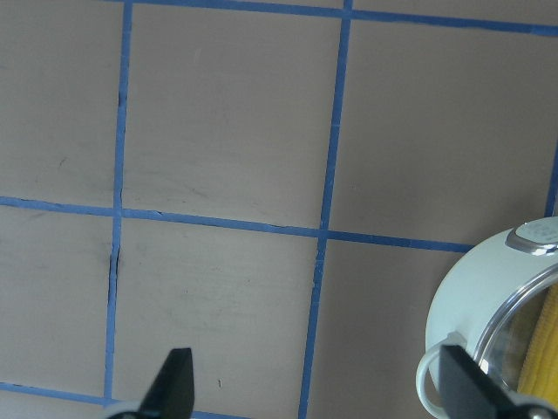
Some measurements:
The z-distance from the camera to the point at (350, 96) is 441 millimeters.
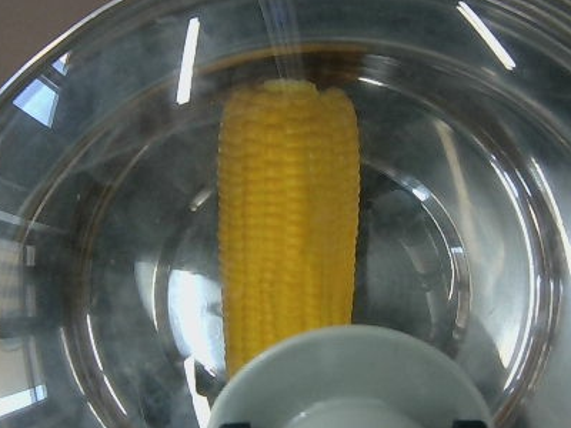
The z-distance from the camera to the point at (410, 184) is 282 millimeters.
